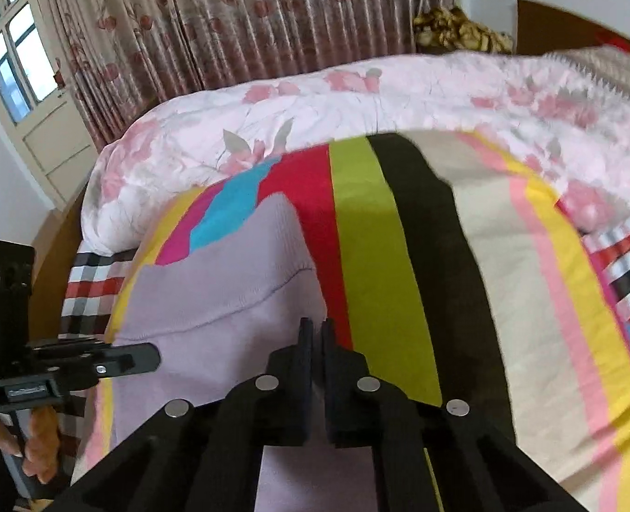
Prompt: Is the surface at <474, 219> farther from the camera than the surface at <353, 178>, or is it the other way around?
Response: the surface at <353, 178>

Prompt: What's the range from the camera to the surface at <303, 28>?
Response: roughly 1169 mm

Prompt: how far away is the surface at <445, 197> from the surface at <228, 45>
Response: roughly 1518 mm

